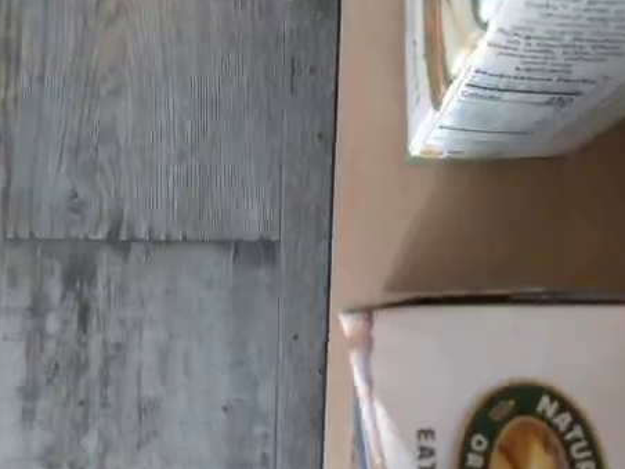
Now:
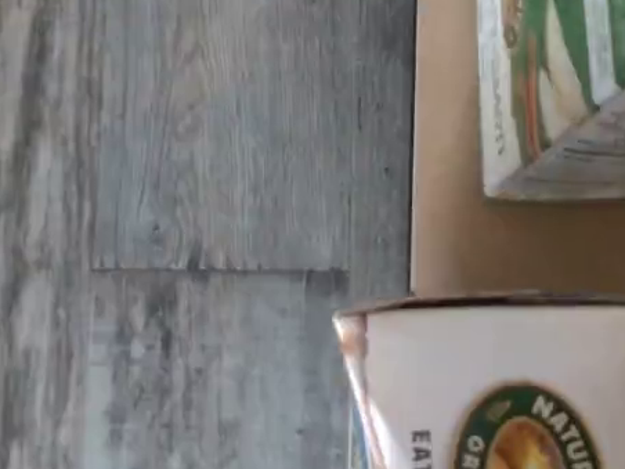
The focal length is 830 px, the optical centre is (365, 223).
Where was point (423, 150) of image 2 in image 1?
[347, 107]
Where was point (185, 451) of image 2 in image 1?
[102, 430]
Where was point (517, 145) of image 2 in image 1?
[428, 89]
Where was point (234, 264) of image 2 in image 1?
[157, 234]
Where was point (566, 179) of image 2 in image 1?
[483, 128]
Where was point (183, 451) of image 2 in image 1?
[99, 430]
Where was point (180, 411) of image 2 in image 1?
[97, 388]
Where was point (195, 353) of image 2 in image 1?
[114, 327]
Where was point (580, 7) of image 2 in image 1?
out of view
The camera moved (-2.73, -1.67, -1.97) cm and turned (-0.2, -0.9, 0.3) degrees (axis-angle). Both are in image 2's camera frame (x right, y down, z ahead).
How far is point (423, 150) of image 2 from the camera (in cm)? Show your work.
Match in image 1: (347, 107)
Lens distortion: small
With the camera's turn undone = (347, 107) rotated by (0.2, 0.9, -0.3) degrees = (359, 104)
Disparity in x = 359 - 423 = -64 px
Pixels from centre = 359 - 365 = -6 px
Depth = (focal length · move right - pixels from centre · move ahead) / disparity = (830 · (-2.73) - (-6) · (-1.97)) / (-64) = (-2265.9 - 11.82) / (-64) = -2277.72 / (-64) = 35.6 cm
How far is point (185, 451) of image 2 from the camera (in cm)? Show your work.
Match in image 1: (102, 430)
Lens distortion: small
With the camera's turn undone = (102, 430) rotated by (0.2, 0.9, -0.3) degrees = (118, 427)
Disparity in x = 118 - 185 = -67 px
Pixels from centre = 118 - 365 = -247 px
Depth = (focal length · move right - pixels from centre · move ahead) / disparity = (830 · (-2.73) - (-247) · (-1.97)) / (-67) = (-2265.9 - 486.59) / (-67) = -2752.49 / (-67) = 41.1 cm
